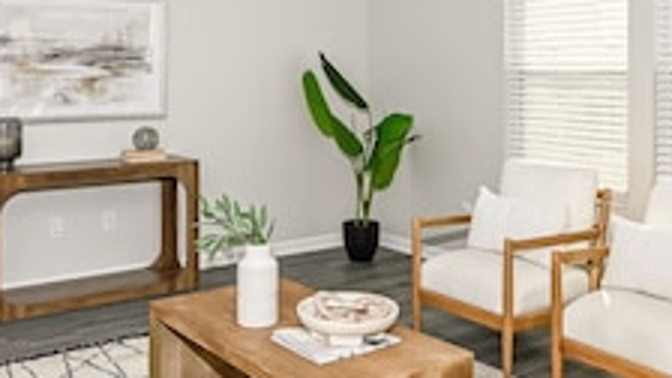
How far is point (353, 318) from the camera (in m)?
2.70
